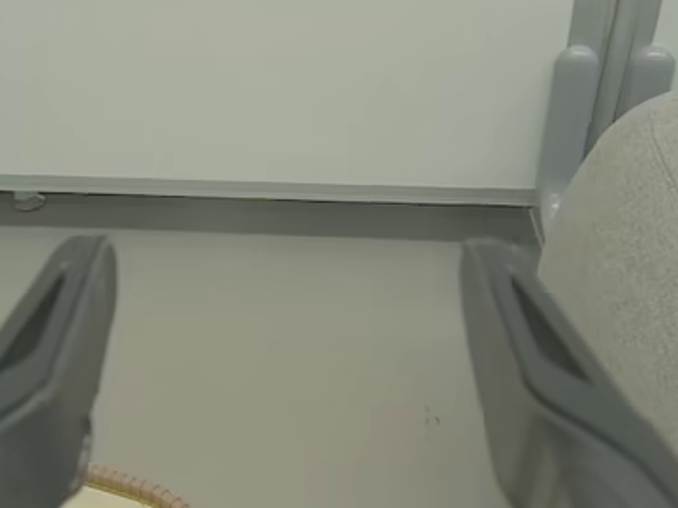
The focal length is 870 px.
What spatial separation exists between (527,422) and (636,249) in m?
0.373

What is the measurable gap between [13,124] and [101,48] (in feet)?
0.448

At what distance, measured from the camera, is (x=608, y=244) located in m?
0.465

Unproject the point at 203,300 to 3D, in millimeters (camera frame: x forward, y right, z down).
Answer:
(873, -137, 48)

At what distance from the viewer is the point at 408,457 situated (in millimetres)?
717

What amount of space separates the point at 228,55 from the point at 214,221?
0.227m

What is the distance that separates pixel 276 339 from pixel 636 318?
1.516ft

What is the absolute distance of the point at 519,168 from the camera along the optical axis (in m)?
0.890

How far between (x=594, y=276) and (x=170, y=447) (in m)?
0.400

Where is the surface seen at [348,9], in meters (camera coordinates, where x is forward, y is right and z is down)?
(0.796, 0.009, -0.227)

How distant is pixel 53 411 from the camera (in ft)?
0.278

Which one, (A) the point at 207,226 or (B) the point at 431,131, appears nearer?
(B) the point at 431,131

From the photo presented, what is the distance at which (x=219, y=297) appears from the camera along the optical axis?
0.878 metres

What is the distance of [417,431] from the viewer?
0.739 metres

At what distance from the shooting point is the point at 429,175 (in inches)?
35.35

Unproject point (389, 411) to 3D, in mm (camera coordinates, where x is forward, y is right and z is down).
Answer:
(758, 42, 134)

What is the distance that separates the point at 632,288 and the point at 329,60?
0.473 meters

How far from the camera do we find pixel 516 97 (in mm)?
845

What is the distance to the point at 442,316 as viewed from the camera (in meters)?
0.857
